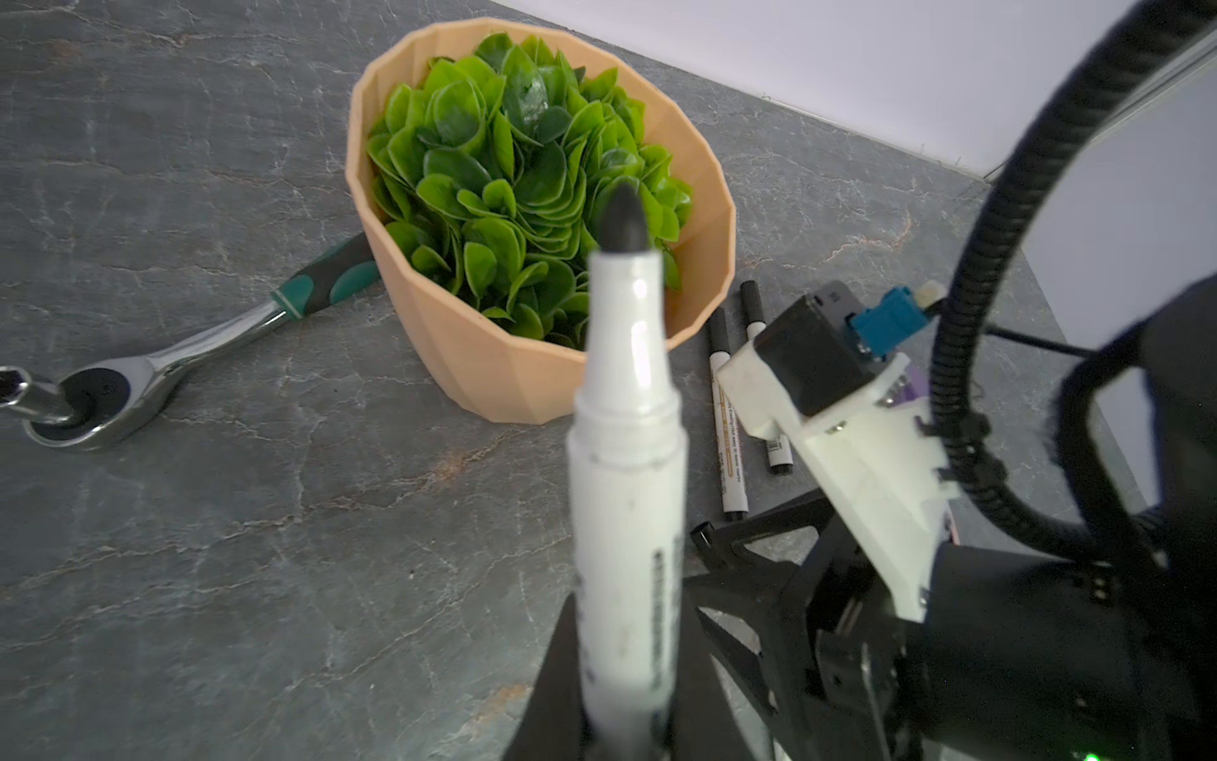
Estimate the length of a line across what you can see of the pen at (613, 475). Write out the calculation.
True size ≈ 1.5 cm
Opposite edges: (568, 475), (686, 475)
Size in the image = 686 − 568 = 118 px
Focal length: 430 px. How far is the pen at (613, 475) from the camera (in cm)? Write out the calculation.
Depth = focal length × true size ÷ size in the image = 430 × 1.5 ÷ 118 = 5.5 cm
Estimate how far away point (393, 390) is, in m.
0.220
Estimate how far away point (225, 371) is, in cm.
19.7
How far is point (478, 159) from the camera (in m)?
0.140
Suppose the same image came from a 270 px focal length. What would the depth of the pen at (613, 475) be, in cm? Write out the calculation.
Depth = focal length × true size ÷ size in the image = 270 × 1.5 ÷ 118 = 3.4 cm
